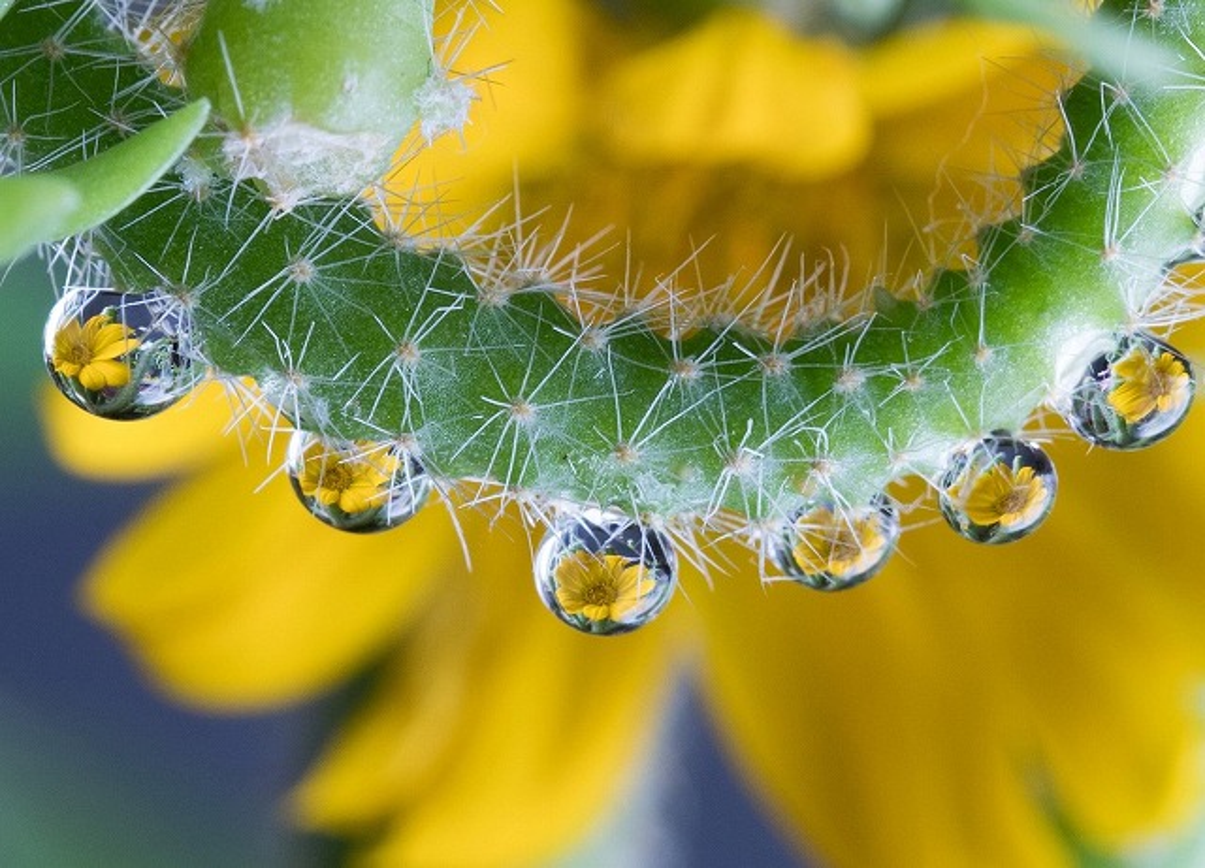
| the yellow petal seen at column 260, row 590 width (real) | 1.0 centimeters. |
| front-most of the transparent water bead seen at column 119, row 353, the yellow petal seen at column 260, row 590 | The transparent water bead. |
| the green leaf seen at column 130, row 166 z-depth | 5.2 centimeters. |
| estimated 3D distance, the transparent water bead seen at column 119, row 353 to the yellow petal seen at column 260, row 590 | 4.3 centimeters. |
